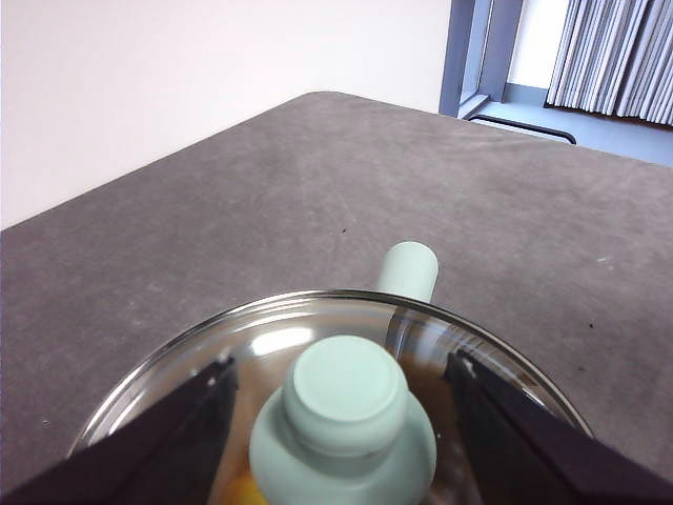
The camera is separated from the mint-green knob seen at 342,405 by 110 mm.
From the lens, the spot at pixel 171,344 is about 174 mm away.
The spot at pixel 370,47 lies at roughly 993 mm from the camera.
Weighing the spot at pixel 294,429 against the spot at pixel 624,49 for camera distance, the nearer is the spot at pixel 294,429.
